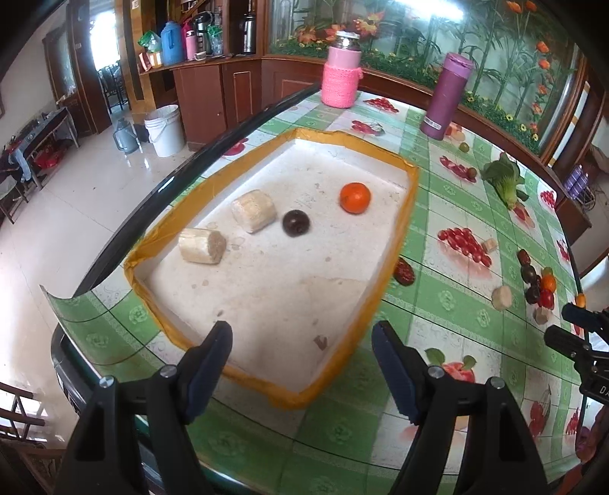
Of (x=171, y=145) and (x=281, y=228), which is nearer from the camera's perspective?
(x=281, y=228)

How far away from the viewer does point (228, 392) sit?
0.14 m

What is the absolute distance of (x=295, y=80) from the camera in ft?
3.41

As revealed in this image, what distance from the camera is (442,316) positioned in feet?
0.64

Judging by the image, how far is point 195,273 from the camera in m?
0.20

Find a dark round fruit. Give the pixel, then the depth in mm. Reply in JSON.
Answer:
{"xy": [296, 223], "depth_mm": 218}

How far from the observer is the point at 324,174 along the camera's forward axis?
0.941ft

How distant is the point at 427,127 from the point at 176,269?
54.7 centimetres

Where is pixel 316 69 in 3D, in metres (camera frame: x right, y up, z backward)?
(0.085, 1.043, -0.944)

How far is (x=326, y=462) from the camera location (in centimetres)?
12.1

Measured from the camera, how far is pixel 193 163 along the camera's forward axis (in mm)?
279

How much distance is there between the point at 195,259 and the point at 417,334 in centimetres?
21.0

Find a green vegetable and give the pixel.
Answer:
(504, 183)

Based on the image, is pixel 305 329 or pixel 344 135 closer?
pixel 305 329

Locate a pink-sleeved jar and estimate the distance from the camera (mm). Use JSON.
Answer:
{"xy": [341, 74], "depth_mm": 358}

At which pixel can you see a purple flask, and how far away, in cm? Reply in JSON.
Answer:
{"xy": [445, 101], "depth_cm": 33.1}

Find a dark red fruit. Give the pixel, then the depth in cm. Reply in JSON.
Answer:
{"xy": [404, 271], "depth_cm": 20.5}

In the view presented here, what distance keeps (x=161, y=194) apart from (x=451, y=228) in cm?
37.5

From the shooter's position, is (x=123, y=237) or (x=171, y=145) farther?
(x=171, y=145)

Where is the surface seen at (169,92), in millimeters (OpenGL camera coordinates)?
(-1113, 1433, -1352)

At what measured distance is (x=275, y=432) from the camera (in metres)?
0.13

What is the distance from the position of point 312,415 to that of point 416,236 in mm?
214
